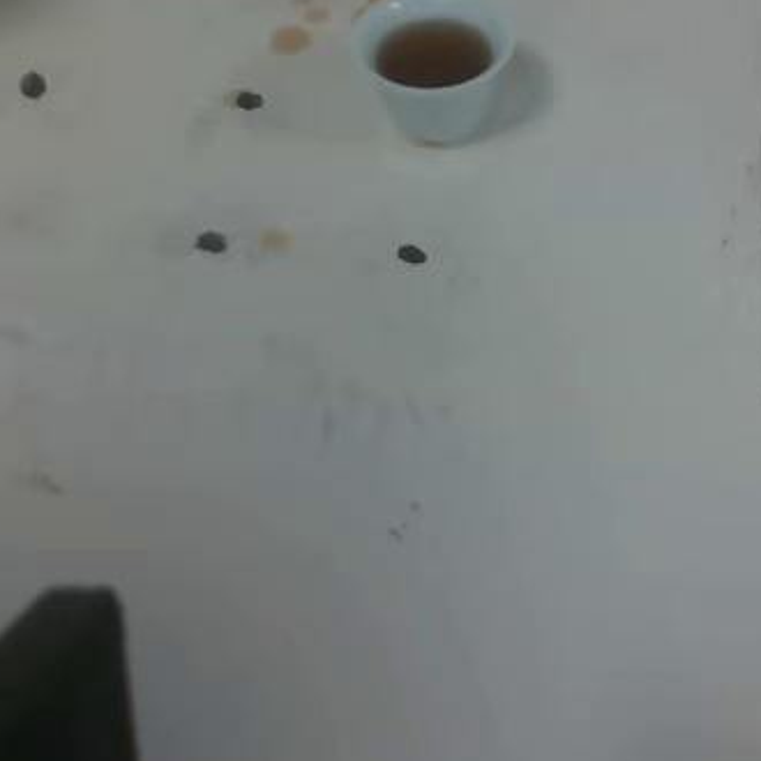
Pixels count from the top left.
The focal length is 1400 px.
**Question:** Measure the gap from the fingertips to the cup located at (439, 116). Reply in plain English.
**Answer:** Right now, the cup located at (439, 116) is 39.5 cm from the gripper tips.

